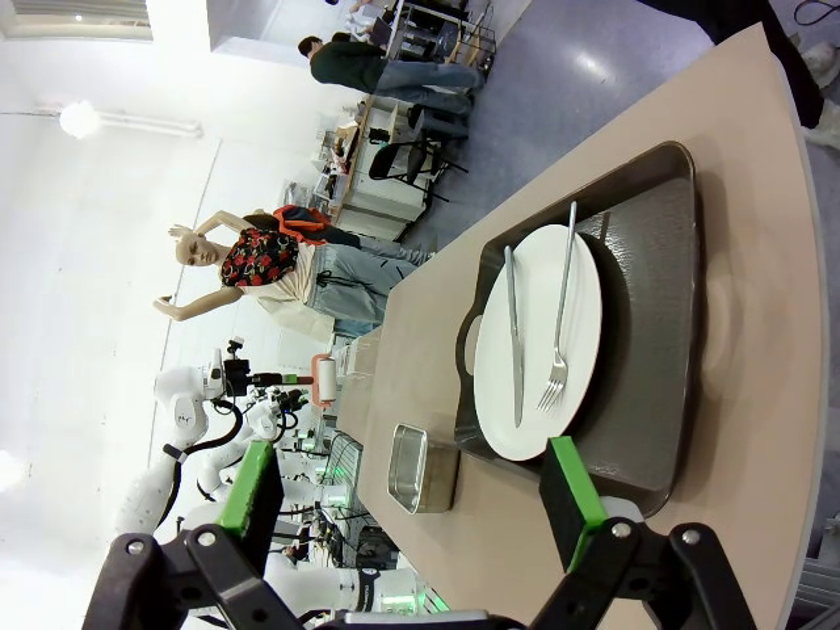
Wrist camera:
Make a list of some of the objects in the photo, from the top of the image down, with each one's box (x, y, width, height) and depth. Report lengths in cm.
black folding chair: [369, 138, 100, 64]; 340.8 cm
rectangular metal container: [454, 142, 250, 374]; 38.8 cm
silver fork: [537, 201, 41, 210]; 45.1 cm
mannequin: [154, 211, 262, 124]; 199.4 cm
white plate: [474, 226, 128, 235]; 52.5 cm
silver knife: [504, 245, 20, 183]; 53.8 cm
rectangular metal container: [388, 424, 71, 89]; 66.1 cm

